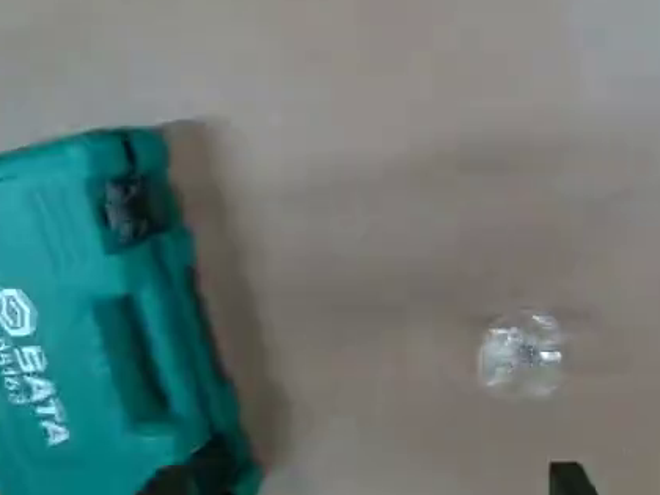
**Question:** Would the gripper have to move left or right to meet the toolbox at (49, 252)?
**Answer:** left

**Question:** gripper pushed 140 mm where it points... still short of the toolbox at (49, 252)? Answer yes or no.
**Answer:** Yes.

